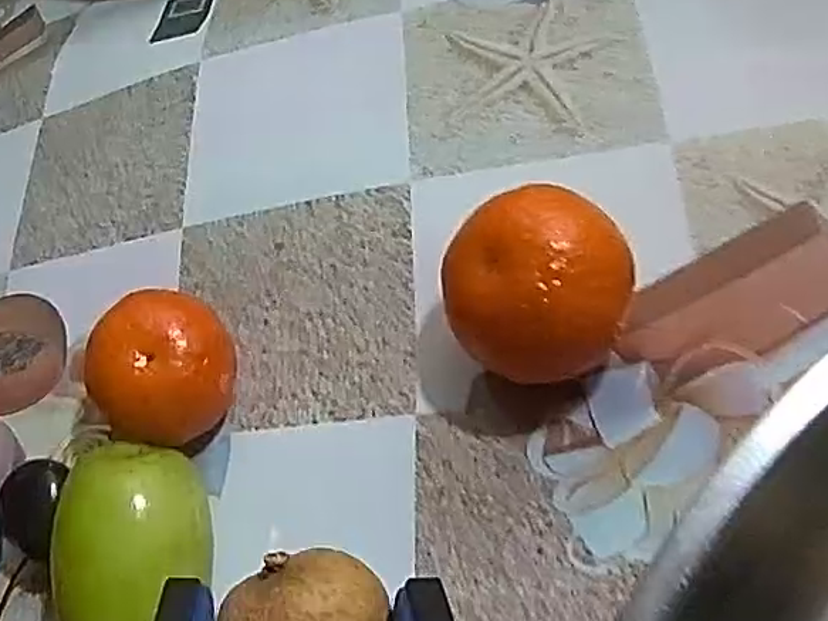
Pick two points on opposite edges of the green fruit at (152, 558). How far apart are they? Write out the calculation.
Real size ≈ 3.5 cm
Opposite edges: (50, 558), (210, 558)
Apparent size = 210 - 50 = 160 px
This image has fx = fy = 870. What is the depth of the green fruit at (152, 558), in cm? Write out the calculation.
Depth = focal length * real size / apparent size = 870 * 3.5 / 160 = 19.0 cm
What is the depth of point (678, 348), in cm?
17.4
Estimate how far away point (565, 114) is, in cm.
20.6
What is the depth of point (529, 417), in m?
0.184
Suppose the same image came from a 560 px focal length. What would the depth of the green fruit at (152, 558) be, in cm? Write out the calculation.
Depth = focal length * real size / apparent size = 560 * 3.5 / 160 = 12.2 cm
